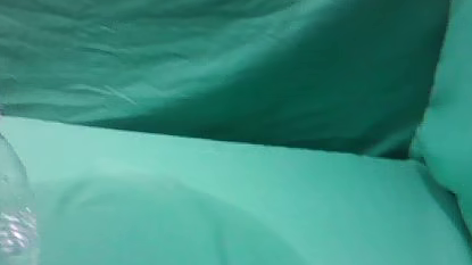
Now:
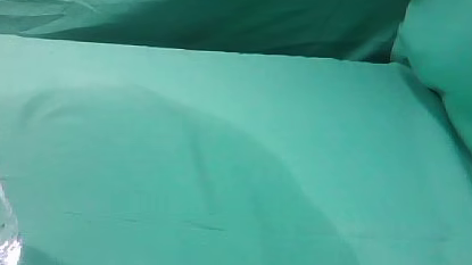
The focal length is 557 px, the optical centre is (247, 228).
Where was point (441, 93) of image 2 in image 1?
[456, 194]
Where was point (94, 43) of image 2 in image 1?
[130, 133]
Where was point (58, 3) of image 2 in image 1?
[101, 96]
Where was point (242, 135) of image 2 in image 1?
[263, 229]
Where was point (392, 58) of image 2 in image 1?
[410, 155]
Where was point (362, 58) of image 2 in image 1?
[380, 154]
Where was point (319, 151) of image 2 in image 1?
[336, 248]
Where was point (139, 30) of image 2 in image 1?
[172, 121]
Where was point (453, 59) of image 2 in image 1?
[466, 165]
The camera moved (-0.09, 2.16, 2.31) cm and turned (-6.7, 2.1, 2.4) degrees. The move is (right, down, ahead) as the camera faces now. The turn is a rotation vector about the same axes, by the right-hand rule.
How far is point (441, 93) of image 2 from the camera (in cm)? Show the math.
Match in image 1: (456, 194)
Lens distortion: small
Without the rotation = (456, 194) rotated by (6.7, -2.1, -2.4) degrees = (433, 120)
Parallax in y = 120 − 93 = 27 px
Pixels from centre = 120 − 228 = -108 px
Depth = (focal length × move down − pixels from centre × move ahead) / parallax = (557 × 2.16 − (-108) × 2.31) / 27 = (1203.12 − (-249.48)) / 27 = 1452.6 / 27 = 53.8 cm
